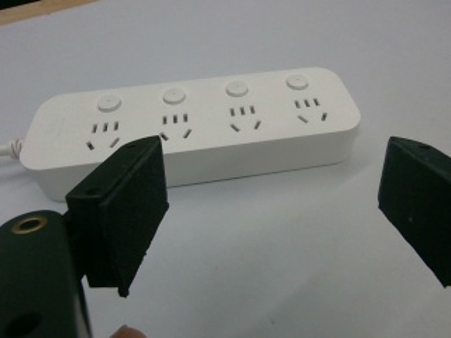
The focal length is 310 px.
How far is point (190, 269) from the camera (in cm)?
16.4
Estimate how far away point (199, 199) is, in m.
0.192
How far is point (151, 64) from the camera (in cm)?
28.4
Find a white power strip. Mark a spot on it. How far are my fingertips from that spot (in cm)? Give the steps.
Where the fingertips would meet: at (279, 174), depth ≈ 11.2 cm
White power strip: at (247, 124), depth ≈ 18.6 cm
Forward = object depth - fingertip depth = 18.6 - 11.2 = 7.4 cm
Right of the fingertips ≈ -1.3 cm
Down from the fingertips ≈ -2.9 cm
Total distance = √(forward² + right² + down²) = √(7.4² + (-1.3)² + (-2.9)²) = 8.1 cm
